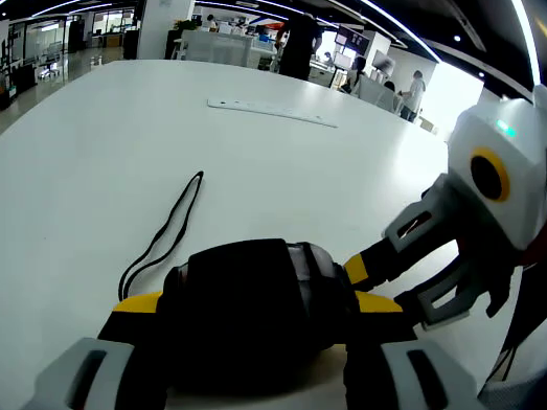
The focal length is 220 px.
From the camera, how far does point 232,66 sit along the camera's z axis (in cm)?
78.1

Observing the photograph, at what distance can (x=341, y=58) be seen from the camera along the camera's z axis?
2.854 meters

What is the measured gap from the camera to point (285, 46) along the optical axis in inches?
88.70

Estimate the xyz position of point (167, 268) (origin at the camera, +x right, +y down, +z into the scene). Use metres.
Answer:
(-0.075, 0.046, 0.140)

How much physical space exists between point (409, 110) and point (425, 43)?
2.297m

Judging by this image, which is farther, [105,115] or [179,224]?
[105,115]

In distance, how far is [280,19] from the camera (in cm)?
458.7

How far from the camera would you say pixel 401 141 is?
24.98 inches

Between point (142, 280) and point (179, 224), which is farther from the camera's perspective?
point (179, 224)

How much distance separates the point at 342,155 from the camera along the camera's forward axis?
36.8 centimetres

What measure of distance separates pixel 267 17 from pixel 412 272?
271.98 inches

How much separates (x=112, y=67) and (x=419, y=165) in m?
1.051

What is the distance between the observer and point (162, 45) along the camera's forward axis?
3426mm

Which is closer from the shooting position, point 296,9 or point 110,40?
point 110,40

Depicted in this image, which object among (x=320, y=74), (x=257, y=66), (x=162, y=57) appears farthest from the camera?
(x=162, y=57)

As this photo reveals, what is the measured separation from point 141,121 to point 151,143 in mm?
73

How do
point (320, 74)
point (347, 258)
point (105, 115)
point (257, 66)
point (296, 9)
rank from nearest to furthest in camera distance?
1. point (347, 258)
2. point (105, 115)
3. point (257, 66)
4. point (320, 74)
5. point (296, 9)

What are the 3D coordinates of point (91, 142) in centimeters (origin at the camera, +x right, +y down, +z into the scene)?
(-23.7, -7.8, 20.7)

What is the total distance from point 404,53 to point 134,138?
7.162 metres

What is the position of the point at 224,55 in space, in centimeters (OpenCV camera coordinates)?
(-33.4, -102.1, 124.2)

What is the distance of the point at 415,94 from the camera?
121.49 inches

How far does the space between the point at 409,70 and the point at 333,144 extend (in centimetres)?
654.2

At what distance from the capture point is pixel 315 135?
39.9 centimetres
